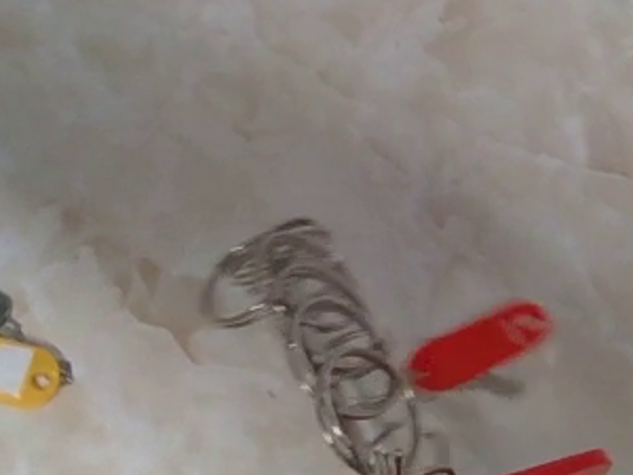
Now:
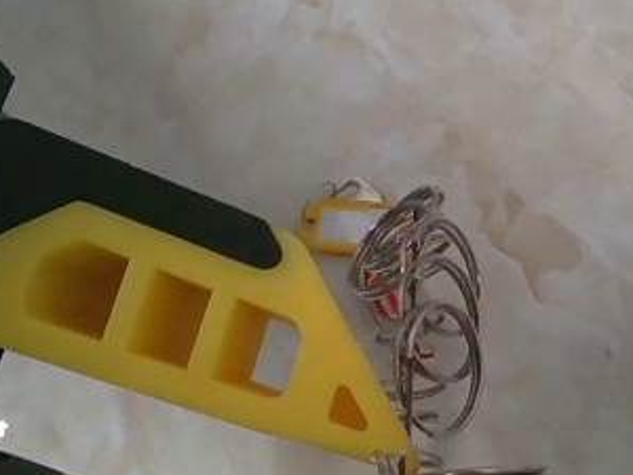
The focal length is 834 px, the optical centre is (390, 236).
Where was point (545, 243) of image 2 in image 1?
[189, 304]
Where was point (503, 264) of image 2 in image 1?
[152, 335]
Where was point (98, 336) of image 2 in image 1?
moved
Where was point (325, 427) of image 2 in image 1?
moved
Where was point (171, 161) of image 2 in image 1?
out of view
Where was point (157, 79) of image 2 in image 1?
out of view
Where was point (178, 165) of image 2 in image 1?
out of view
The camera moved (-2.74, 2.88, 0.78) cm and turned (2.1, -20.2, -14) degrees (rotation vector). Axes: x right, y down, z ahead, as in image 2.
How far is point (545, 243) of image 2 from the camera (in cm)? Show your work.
In image 1: (189, 304)
Lens distortion: small
Corrected for the turn = (189, 304) rotated by (-2.1, 20.2, 14) degrees = (470, 319)
Parallax in y = 319 - 243 = 76 px
Pixels from centre = 319 - 236 = 83 px
Depth = (focal length * move down - pixels from centre * move ahead) / parallax = (834 * 2.88 - 83 * 0.78) / 76 = (2401.92 - 64.74) / 76 = 2337.18 / 76 = 30.8 cm
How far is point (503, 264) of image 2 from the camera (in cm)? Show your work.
In image 1: (152, 335)
Lens distortion: small
Corrected for the turn = (152, 335) rotated by (-2.1, 20.2, 14) degrees = (429, 338)
Parallax in x = 429 - 503 = -74 px
Pixels from centre = 429 - 390 = 39 px
Depth = (focal length * move right - pixels from centre * move ahead) / parallax = (834 * (-2.74) - 39 * 0.78) / (-74) = (-2285.16 - 30.42) / (-74) = -2315.58 / (-74) = 31.3 cm
